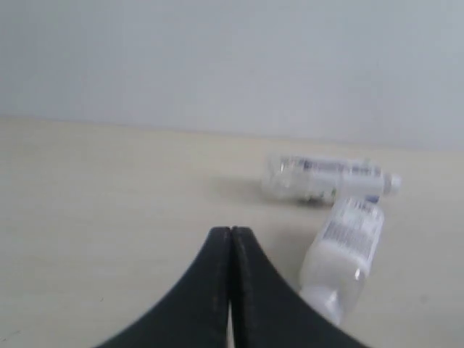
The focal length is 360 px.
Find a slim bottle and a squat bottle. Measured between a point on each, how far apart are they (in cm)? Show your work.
Slim bottle: at (326, 177), depth ≈ 50.4 cm
Squat bottle: at (348, 243), depth ≈ 36.3 cm
Gap across the image ≈ 6.1 cm
Depth gap = 50.4 - 36.3 = 14.1 cm
Total distance = √(gap across the image² + depth gap²) = √(6.1² + 14.1²) = 15.4 cm
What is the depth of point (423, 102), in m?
0.72
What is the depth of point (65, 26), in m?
0.58
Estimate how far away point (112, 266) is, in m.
0.38
